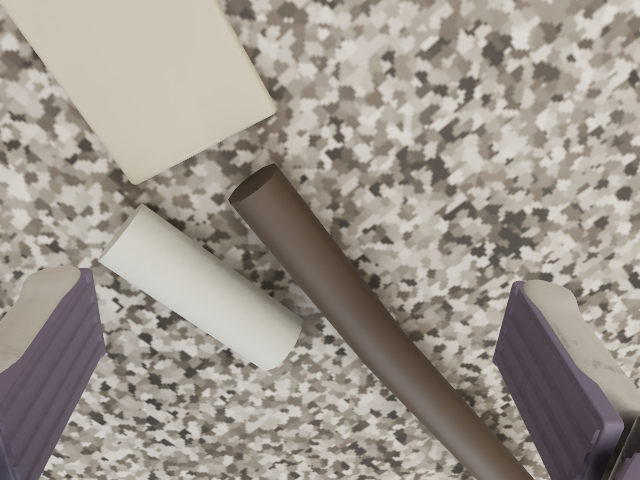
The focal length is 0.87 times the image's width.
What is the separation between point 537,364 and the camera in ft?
0.38

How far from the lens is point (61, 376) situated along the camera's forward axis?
0.11 m

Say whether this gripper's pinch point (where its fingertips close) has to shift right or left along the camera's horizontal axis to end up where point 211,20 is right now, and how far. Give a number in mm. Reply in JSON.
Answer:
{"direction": "left", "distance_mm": 27}

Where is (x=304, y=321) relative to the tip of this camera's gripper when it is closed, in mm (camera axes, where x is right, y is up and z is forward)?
(-2, -14, 84)

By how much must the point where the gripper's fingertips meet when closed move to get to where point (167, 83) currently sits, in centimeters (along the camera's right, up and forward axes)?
(-4.2, 6.5, 3.3)

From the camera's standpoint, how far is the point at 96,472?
0.26m

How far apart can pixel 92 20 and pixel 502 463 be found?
0.741 ft

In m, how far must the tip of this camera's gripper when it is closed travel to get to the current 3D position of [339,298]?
0.06

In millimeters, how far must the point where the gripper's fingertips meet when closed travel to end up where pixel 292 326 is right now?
67

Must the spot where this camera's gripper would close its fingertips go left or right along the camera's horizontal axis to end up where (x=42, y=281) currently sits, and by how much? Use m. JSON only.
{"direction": "left", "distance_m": 0.055}

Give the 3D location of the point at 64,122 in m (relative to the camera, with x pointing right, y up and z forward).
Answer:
(-0.082, 0.038, 0.179)

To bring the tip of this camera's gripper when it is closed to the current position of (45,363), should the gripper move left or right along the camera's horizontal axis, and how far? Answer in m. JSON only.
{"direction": "left", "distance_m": 0.047}

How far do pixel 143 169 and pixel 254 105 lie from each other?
4.3cm

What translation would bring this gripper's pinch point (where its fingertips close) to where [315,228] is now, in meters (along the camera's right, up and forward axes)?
(0.002, 0.022, 0.047)

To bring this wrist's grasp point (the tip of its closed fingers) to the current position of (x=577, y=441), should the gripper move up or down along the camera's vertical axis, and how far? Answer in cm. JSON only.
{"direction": "down", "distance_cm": 1.8}

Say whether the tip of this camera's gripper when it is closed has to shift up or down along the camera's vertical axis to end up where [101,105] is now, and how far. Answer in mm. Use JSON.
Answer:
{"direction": "up", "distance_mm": 59}

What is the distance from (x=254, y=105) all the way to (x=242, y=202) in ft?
0.10

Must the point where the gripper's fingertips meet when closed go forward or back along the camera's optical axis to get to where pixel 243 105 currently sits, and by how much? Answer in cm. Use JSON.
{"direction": "forward", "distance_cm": 3.7}

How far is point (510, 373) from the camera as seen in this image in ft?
0.43

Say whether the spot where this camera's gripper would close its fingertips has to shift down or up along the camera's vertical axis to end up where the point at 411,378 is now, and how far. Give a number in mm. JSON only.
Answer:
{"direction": "down", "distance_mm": 34}
